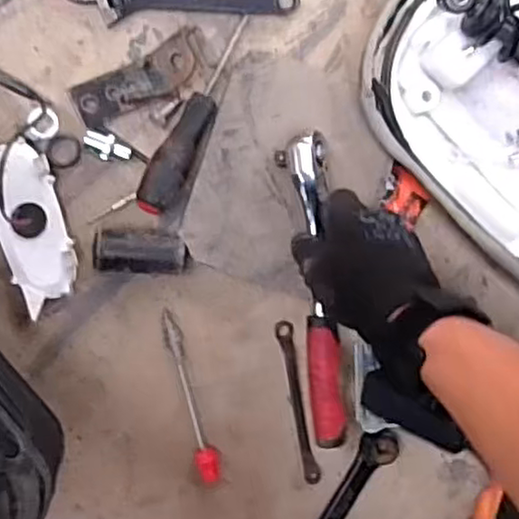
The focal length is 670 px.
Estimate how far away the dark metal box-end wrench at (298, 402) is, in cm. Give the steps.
Edge pixels: (282, 319), (314, 485)
Physical span across the view ≈ 14.5 cm
Span in the image = √((314 − 282)² + (485 − 319)²) = 169 px
Distance from the camera = focal length × physical span ÷ span in the image = 670 × 14.5 ÷ 169 = 57.5 cm
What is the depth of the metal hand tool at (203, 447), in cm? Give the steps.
Edge pixels: (169, 309), (213, 485)
Physical span across the view ≈ 15.3 cm
Span in the image = √((213 − 169)² + (485 − 309)²) = 181 px
Distance from the camera = focal length × physical span ÷ span in the image = 670 × 15.3 ÷ 181 = 56.6 cm
